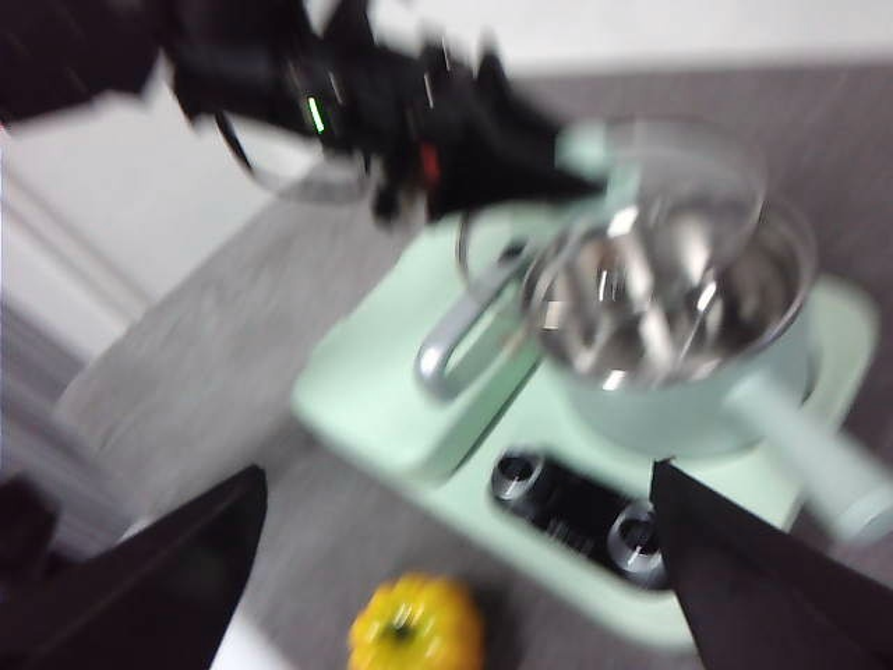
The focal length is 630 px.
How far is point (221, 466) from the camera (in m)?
0.602
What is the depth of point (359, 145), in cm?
30.5
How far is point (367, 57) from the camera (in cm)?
29.4
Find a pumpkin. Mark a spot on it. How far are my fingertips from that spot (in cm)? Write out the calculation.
Where the fingertips would meet: at (462, 484), depth: about 12.3 cm
Pumpkin: at (415, 626), depth: about 37.6 cm
Ahead = object depth - fingertip depth = 37.6 - 12.3 = 25.3 cm
Right of the fingertips: about -2.6 cm
Down from the fingertips: about 14.5 cm
Total distance = sqrt(ahead^2 + right^2 + down^2) = sqrt(25.3^2 + (-2.6)^2 + 14.5^2) = 29.3 cm
